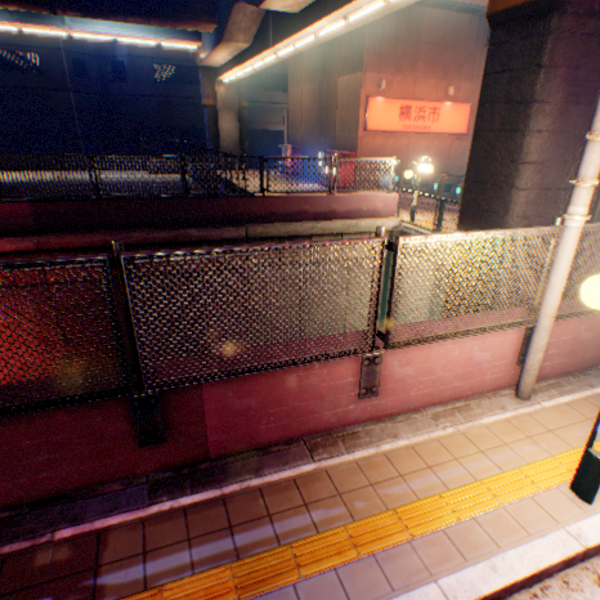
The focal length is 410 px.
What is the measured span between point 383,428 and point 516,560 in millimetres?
1837

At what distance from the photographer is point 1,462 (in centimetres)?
347

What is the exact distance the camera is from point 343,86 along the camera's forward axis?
79.1 ft

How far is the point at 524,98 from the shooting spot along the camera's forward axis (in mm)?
6081

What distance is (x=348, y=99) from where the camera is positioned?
932 inches

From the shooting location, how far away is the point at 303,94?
98.0 ft

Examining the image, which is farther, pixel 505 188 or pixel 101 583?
pixel 505 188

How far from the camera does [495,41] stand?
653cm

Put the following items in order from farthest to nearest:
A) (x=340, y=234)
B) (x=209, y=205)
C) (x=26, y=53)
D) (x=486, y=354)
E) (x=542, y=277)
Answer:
1. (x=26, y=53)
2. (x=340, y=234)
3. (x=209, y=205)
4. (x=486, y=354)
5. (x=542, y=277)

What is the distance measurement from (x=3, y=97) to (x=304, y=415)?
149ft

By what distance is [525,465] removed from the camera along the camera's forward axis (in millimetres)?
4105

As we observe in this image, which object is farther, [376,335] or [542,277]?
[542,277]

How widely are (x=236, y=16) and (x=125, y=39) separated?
10.8 metres

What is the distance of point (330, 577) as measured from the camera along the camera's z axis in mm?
3010

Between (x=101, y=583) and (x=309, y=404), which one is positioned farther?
(x=309, y=404)

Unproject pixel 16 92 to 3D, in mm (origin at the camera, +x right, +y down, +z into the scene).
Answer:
(-23676, -17175, 37606)

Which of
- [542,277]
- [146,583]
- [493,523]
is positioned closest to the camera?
[146,583]

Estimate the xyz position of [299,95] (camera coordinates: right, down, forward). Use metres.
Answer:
(0.08, -14.24, 30.58)

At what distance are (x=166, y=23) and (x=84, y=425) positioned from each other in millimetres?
24347

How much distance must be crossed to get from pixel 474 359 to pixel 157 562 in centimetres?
401

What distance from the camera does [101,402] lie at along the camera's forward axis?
358cm

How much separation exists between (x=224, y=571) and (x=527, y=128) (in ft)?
22.2

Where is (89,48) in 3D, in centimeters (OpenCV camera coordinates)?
(-1855, -2210, 3985)
